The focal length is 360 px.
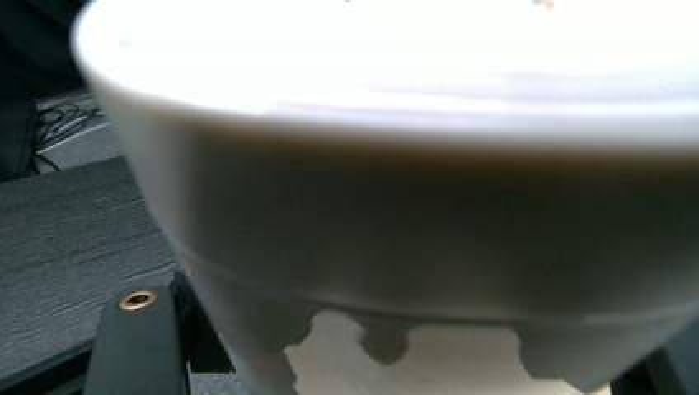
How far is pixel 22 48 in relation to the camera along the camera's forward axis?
61.55 inches

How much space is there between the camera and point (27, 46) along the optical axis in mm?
1569

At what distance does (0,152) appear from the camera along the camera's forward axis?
1271 mm

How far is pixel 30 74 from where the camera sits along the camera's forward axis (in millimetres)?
1630

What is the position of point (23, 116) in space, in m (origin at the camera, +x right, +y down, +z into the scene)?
(-1.400, -0.352, 1.526)

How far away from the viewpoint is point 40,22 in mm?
1551

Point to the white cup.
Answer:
(396, 165)

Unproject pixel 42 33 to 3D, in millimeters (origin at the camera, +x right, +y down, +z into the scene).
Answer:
(-1365, -729, 1577)

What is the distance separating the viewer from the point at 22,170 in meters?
1.353

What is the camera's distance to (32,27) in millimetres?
1545

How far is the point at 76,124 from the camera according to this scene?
66.18 inches
